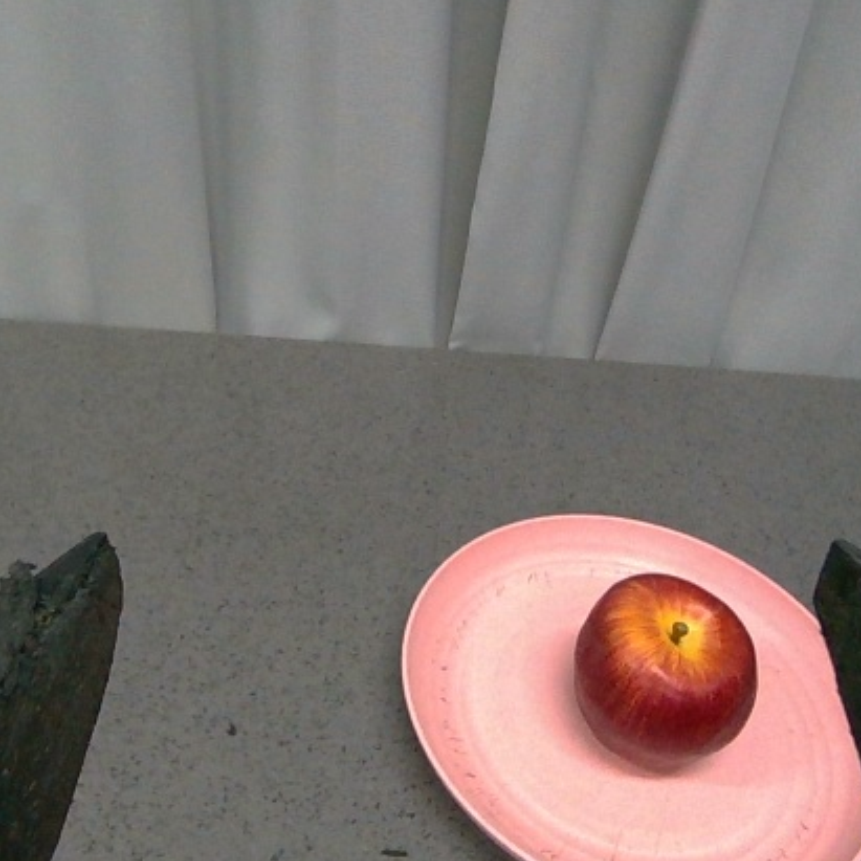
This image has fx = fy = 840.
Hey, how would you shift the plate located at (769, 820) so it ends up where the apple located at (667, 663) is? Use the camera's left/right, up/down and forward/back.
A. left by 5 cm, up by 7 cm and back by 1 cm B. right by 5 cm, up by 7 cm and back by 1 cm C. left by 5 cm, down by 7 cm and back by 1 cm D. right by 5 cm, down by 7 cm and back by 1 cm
A. left by 5 cm, up by 7 cm and back by 1 cm
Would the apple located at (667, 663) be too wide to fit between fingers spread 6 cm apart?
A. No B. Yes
B. Yes
